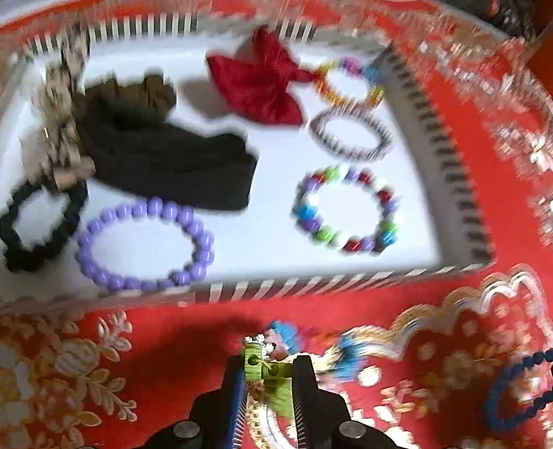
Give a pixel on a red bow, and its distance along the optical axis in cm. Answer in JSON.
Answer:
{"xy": [261, 79], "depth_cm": 22.2}

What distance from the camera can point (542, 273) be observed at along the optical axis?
248 mm

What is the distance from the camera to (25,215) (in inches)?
6.53

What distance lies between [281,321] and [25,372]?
0.148 m

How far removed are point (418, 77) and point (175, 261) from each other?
329 millimetres

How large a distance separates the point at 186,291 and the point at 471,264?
18.1 centimetres

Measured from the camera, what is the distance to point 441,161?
0.233m

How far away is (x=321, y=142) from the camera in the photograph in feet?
0.777

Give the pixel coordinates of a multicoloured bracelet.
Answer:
[347,207]

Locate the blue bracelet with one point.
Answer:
(510, 404)

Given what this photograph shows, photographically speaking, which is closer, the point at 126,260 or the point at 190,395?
the point at 190,395

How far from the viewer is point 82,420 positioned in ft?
0.416

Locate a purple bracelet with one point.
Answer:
(147, 247)

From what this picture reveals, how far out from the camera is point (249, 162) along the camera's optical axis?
0.162m

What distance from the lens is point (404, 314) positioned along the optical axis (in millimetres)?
193

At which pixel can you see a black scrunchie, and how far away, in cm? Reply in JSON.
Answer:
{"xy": [38, 226], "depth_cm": 16.5}

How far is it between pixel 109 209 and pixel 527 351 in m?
0.326

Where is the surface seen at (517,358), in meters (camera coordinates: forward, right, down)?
(0.199, 0.195, 0.097)

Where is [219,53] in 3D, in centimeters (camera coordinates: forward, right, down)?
(20.3, -3.7, -11.7)

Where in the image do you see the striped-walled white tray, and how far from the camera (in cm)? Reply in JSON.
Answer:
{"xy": [326, 286], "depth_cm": 16.4}

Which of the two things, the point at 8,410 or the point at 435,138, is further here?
the point at 435,138

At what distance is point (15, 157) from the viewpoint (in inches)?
7.21

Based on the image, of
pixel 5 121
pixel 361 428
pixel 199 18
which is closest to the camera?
pixel 361 428
